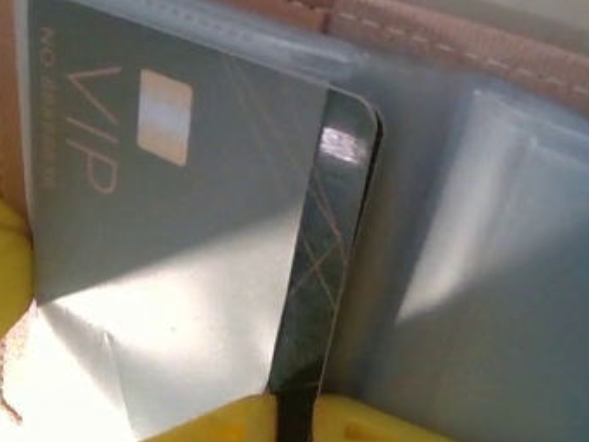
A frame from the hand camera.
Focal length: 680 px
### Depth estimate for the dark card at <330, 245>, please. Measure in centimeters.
8.1cm

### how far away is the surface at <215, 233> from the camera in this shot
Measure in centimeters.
8.9cm

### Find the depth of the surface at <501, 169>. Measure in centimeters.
6.9cm

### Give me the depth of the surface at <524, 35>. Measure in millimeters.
71mm

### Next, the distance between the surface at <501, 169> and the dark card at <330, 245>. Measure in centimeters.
2.2cm

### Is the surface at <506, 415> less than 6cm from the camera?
no

